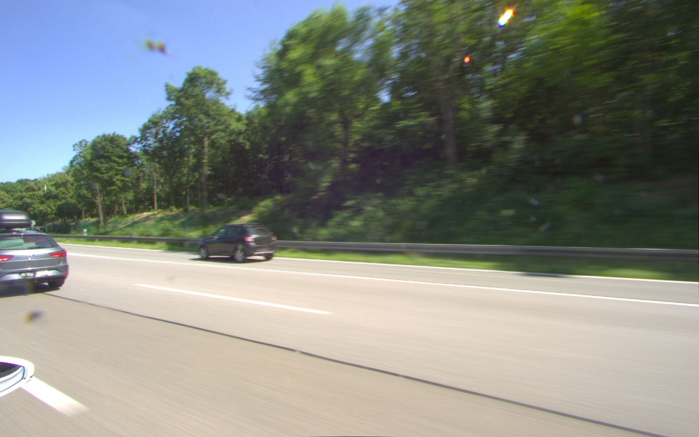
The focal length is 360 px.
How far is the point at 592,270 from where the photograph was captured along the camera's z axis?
10998 mm

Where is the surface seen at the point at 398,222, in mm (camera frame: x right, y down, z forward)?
(2609, -132, 19409)

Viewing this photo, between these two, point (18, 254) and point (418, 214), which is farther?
point (418, 214)

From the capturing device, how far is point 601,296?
775cm

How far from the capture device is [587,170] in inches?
721

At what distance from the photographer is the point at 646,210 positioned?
14.2 metres

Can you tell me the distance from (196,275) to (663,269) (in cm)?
1416

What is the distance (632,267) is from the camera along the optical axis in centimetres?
1229

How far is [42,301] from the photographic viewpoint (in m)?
7.60

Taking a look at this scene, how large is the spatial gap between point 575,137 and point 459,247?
28.8ft

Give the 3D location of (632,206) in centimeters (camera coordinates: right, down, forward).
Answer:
(1146, -72, 1449)

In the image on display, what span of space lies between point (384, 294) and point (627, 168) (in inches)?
605

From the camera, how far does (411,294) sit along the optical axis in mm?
8038

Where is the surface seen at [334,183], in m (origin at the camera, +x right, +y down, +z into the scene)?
(-0.93, -2.44, 21.72)

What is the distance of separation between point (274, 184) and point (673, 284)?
55940mm

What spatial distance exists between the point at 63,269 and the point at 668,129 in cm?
2738

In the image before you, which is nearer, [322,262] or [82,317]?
[82,317]

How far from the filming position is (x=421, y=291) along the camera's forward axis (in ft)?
27.7

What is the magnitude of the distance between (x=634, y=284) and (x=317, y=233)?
15.0m

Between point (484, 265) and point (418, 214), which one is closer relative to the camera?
point (484, 265)

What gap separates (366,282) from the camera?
9.86 metres

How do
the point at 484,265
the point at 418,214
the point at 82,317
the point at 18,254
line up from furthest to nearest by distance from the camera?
the point at 418,214 → the point at 484,265 → the point at 18,254 → the point at 82,317

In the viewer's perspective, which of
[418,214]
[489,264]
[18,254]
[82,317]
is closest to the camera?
[82,317]
